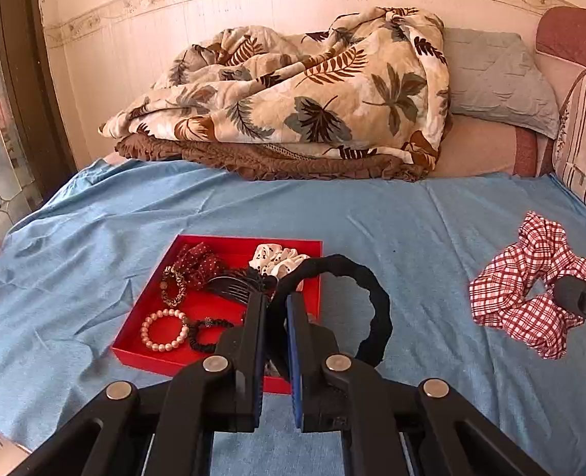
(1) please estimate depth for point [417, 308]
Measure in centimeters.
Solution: Approximately 39.9 cm
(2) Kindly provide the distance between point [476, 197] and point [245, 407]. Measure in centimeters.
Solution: Approximately 69.9 cm
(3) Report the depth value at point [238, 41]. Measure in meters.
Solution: Approximately 0.788 m
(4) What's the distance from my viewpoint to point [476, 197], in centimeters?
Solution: Approximately 61.2 cm
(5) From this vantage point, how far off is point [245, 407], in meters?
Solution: Approximately 0.069 m
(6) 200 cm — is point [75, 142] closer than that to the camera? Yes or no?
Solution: Yes
